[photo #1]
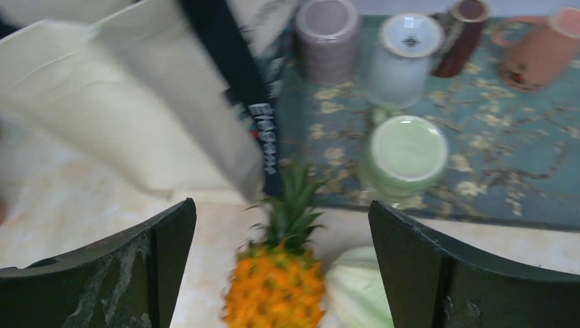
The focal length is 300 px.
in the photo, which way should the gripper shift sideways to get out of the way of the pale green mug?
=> left
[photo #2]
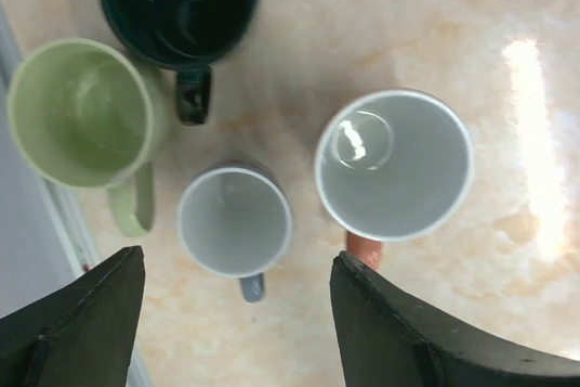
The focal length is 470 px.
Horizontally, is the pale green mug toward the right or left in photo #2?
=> left
